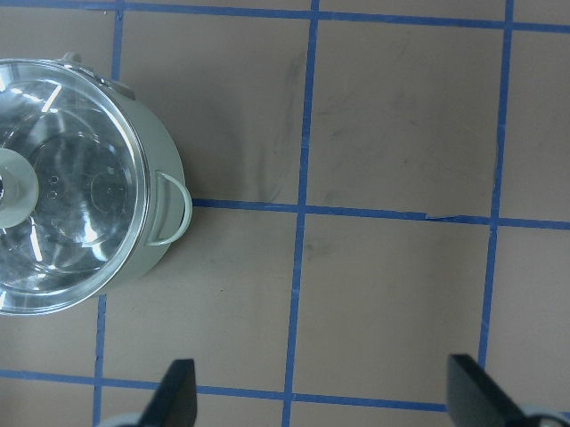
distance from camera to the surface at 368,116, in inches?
Somewhere near 20.0 in.

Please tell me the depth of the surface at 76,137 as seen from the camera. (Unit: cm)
That's 47.5 cm.

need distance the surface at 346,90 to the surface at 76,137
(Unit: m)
Looks like 0.324 m.

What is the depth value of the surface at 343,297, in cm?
It's about 51.5 cm away.

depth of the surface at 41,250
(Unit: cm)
44.5 cm, roughly.

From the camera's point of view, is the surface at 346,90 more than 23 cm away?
yes

